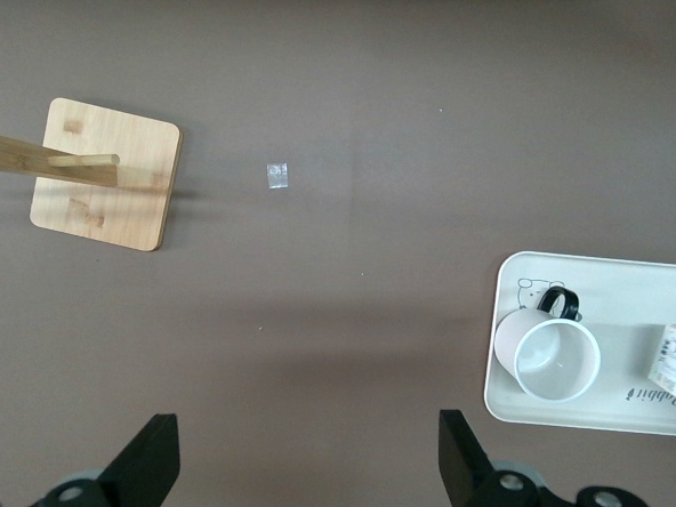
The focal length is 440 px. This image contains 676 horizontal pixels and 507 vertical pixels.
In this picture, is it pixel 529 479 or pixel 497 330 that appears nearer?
pixel 529 479

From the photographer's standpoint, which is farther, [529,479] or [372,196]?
[372,196]

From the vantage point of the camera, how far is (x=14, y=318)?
1.843 feet

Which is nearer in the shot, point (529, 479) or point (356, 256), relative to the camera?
point (529, 479)

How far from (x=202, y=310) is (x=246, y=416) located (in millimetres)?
149

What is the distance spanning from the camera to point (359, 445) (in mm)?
573

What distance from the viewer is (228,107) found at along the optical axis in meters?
0.542

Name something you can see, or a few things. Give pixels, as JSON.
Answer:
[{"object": "small clear scrap", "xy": [276, 176]}]

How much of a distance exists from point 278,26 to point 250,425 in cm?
50.1

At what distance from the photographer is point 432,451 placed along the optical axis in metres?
0.573

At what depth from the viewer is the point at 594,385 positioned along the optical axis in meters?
0.564

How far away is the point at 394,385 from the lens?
56.7 centimetres

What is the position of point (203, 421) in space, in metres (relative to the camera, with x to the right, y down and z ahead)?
(-0.174, 0.219, 0.571)

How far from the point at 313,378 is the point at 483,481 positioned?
0.473m

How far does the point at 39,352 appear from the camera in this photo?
0.565 metres

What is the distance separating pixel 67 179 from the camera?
46.0cm

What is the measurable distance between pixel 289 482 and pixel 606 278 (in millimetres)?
486

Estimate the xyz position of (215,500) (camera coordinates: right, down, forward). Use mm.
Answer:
(-162, 326, 579)
